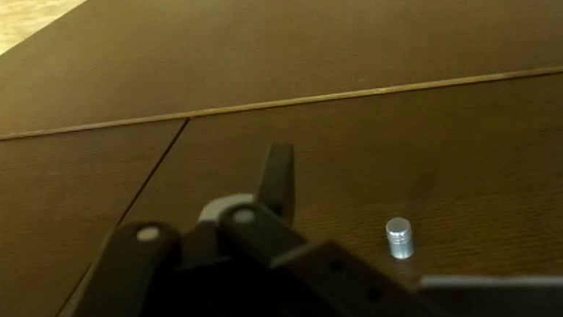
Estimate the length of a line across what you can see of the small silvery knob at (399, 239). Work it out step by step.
Actual size ≈ 2.1 cm
Opposite edges: (396, 217), (402, 260)
Size in pixels = √((402 - 396)² + (260 - 217)²) = 43 px
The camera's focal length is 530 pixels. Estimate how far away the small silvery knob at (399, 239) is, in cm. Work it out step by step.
Depth = focal length × actual size / size in pixels = 530 × 2.1 / 43 = 25.9 cm
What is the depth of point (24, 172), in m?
0.415
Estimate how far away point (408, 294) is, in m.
0.086
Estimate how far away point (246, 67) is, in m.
0.507
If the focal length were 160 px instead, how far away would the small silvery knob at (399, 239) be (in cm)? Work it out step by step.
Depth = focal length × actual size / size in pixels = 160 × 2.1 / 43 = 7.8 cm
